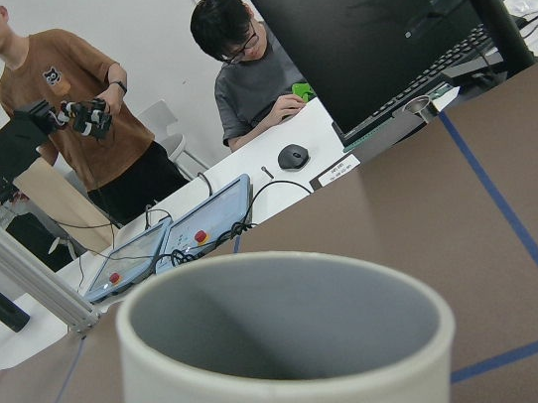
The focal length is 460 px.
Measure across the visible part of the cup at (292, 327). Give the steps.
Physical span ≈ 8.7 cm
Edge pixels: (117, 327), (454, 327)
Span in the image = 454 - 117 = 337 px
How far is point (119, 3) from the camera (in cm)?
253.6
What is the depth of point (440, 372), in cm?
10.9
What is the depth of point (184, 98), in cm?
277.0
